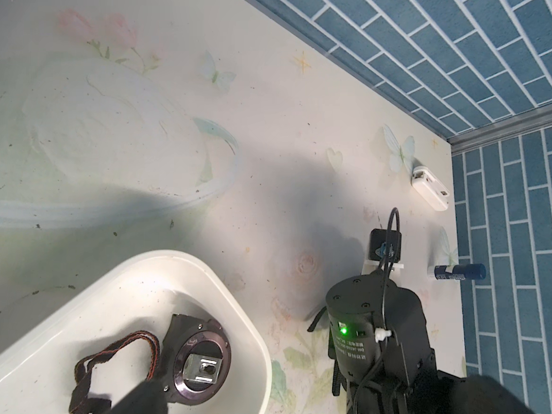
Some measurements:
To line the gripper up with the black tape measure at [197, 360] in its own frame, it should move 3.9 inches to the left and 5.7 inches down.
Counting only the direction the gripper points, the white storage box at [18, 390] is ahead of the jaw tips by 3.0 inches.
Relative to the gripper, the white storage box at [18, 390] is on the left.
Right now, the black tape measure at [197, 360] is 8.4 inches from the gripper tips.
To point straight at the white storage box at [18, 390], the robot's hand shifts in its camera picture down.
